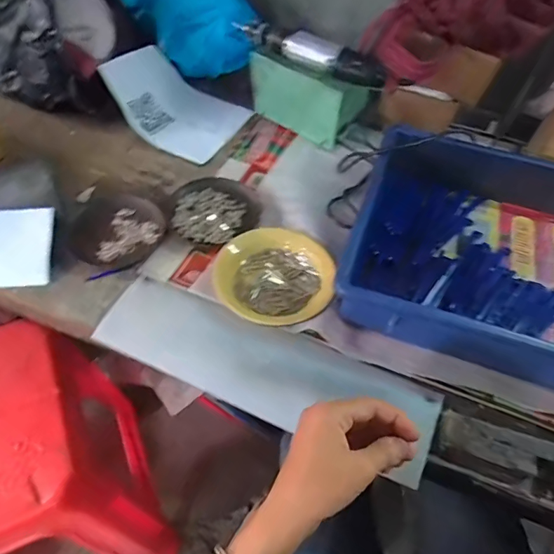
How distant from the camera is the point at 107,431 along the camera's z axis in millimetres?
723

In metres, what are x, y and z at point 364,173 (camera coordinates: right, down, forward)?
(0.121, -0.144, 0.615)

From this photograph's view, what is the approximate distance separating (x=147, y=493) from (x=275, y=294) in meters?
0.532

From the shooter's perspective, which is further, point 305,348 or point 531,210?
point 531,210

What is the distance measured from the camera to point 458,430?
39.7 centimetres

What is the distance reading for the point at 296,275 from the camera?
1.681 ft

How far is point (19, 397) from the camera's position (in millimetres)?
574

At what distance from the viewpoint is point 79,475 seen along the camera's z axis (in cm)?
55.4

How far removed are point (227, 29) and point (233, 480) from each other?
0.835m

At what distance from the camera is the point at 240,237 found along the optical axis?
0.522 m

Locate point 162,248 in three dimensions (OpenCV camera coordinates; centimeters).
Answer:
(-13.5, -3.3, 52.1)

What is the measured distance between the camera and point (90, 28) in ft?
2.011

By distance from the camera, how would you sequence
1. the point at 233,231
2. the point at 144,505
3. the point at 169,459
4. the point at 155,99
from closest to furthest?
1. the point at 233,231
2. the point at 155,99
3. the point at 144,505
4. the point at 169,459

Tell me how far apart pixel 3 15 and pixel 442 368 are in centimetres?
68.8

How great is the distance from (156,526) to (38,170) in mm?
619

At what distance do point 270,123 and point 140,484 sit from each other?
2.141ft

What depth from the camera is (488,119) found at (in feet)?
2.287

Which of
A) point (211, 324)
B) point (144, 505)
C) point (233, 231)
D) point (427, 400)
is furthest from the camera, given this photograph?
point (144, 505)

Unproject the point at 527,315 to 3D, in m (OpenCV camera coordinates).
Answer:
(0.273, 0.042, 0.483)

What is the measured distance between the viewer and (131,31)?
2.364 feet

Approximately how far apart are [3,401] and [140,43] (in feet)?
1.913

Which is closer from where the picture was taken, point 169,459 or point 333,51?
point 333,51
